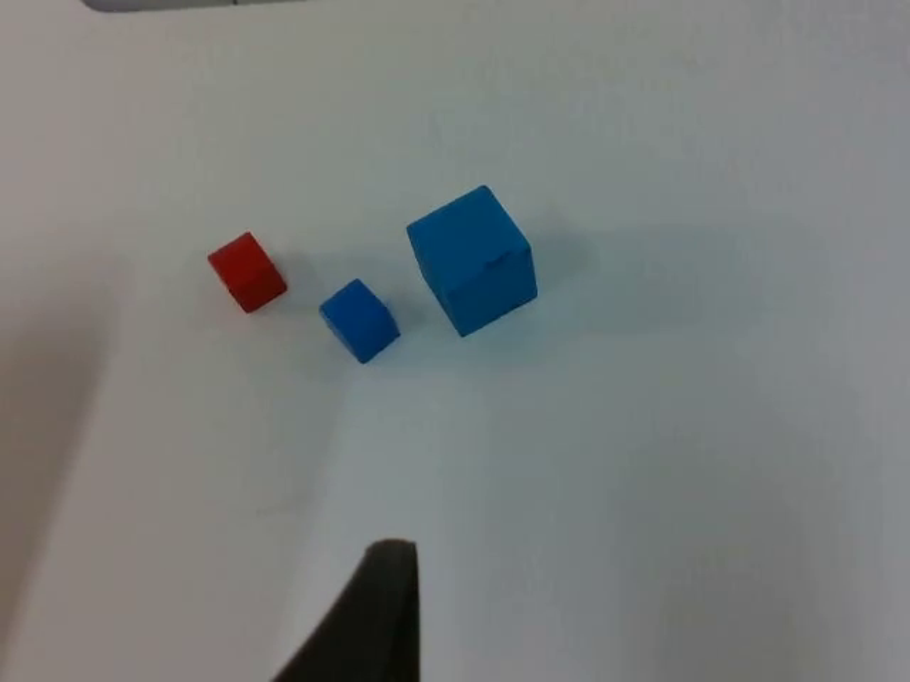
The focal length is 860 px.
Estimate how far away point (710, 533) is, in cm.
40.5
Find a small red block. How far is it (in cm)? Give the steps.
Location: (242, 263)
Edges: (229, 245), (267, 302)
Size in the image = √((267 - 229)² + (302 - 245)²) = 69 px
True size ≈ 3.8 cm
Depth = focal length × true size / size in the image = 860 × 3.8 / 69 = 47.4 cm
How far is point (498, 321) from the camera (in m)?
0.477
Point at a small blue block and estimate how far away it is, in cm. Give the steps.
Location: (359, 318)
Edges: (337, 292), (383, 349)
Size in the image = √((383 - 337)² + (349 - 292)²) = 73 px
True size ≈ 4.0 cm
Depth = focal length × true size / size in the image = 860 × 4.0 / 73 = 47.1 cm
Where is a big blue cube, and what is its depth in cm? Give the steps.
Location: (472, 252)
Edges: (446, 206), (505, 313)
Size in the image = √((505 - 446)² + (313 - 206)²) = 122 px
True size ≈ 6.6 cm
Depth = focal length × true size / size in the image = 860 × 6.6 / 122 = 46.5 cm
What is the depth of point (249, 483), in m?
0.455
